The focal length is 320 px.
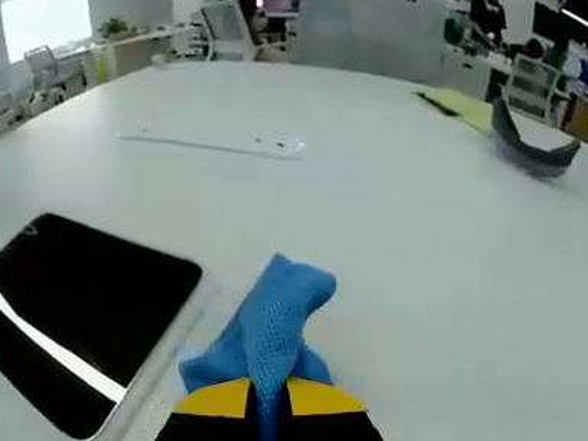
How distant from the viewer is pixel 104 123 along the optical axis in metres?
0.516

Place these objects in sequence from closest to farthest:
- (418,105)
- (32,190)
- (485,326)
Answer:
(485,326)
(32,190)
(418,105)

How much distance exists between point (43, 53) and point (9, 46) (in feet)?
3.201

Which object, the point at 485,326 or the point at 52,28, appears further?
the point at 52,28

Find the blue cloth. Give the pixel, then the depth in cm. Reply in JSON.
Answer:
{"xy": [263, 339], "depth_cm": 11.2}

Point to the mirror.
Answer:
(78,335)

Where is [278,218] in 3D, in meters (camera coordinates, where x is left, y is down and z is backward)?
(0.014, -0.002, -0.294)

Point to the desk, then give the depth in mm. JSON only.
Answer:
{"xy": [461, 260], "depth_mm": 259}

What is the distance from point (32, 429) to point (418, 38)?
111.5 centimetres

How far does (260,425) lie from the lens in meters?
0.089

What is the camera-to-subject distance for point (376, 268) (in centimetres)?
24.9

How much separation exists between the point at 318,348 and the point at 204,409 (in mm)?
122

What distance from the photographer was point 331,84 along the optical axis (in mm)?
715

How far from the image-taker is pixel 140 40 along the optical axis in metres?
3.036

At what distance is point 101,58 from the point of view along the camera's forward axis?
3013 mm

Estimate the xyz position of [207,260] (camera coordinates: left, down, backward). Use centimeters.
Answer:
(6.8, 3.2, -24.6)

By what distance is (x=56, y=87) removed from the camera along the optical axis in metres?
2.973

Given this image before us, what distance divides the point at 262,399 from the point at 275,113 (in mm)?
493

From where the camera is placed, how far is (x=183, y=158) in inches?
15.10

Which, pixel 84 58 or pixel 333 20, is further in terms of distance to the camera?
pixel 84 58
